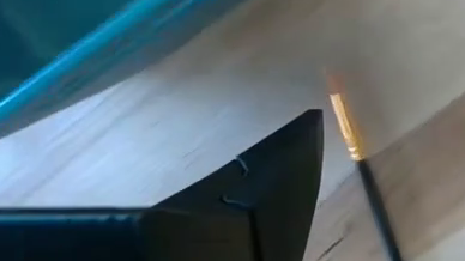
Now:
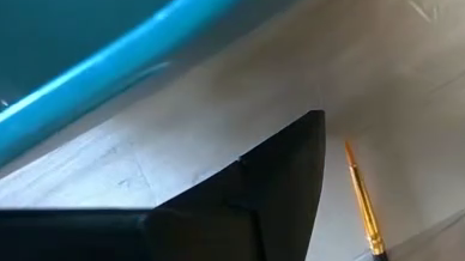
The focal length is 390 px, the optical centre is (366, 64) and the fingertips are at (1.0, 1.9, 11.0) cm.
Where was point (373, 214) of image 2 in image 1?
[353, 128]
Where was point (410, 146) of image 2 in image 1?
[378, 75]
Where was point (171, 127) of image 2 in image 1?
[193, 78]
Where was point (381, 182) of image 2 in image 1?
[359, 104]
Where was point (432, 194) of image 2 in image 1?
[401, 111]
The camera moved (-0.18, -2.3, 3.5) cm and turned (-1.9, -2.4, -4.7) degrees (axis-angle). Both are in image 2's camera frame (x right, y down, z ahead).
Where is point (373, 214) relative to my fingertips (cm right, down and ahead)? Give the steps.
Match in image 1: (353, 128)
Lens distortion: small
Without the rotation = (353, 128) rotated by (1.9, 2.4, 4.7) degrees = (365, 114)
Parallax in y = 114 - 214 = -100 px
Pixels from centre = 114 - 64 = 50 px
Depth = (focal length * move down - pixels from centre * move ahead) / parallax = (390 * (-2.3) - 50 * 3.5) / (-100) = (-897 - 175) / (-100) = -1072 / (-100) = 10.7 cm
Right of the camera = (x - centre x) * depth / focal length = (373 - 366) * 10.7 / 390 = 0.2 cm
Down from the camera = (y - centre y) * depth / focal length = (214 - 64) * 10.7 / 390 = 4.1 cm
From the fingertips = (right, down, depth) - fingertips = (0.2, 4.1, 10.7) - (1.0, 1.9, 11.0) = (-0.8, 2.2, -0.3) cm
Between the fingers? no
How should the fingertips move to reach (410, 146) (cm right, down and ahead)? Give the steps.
Match in image 1: (378, 75)
Lens distortion: small
Without the rotation = (378, 75) rotated by (1.9, 2.4, 4.7) degrees = (394, 64)
Parallax in y = 64 - 146 = -82 px
Pixels from centre = 64 - 64 = 0 px
Depth = (focal length * move down - pixels from centre * move ahead) / parallax = (390 * (-2.3) - 0 * 3.5) / (-82) = (-897 - 0) / (-82) = -897 / (-82) = 10.9 cm
Right of the camera = (x - centre x) * depth / focal length = (410 - 366) * 10.9 / 390 = 1.2 cm
Down from the camera = (y - centre y) * depth / focal length = (146 - 64) * 10.9 / 390 = 2.3 cm
From the fingertips = (right, down, depth) - fingertips = (1.2, 2.3, 10.9) - (1.0, 1.9, 11.0) = (0.2, 0.4, -0.1) cm
Between the fingers? yes
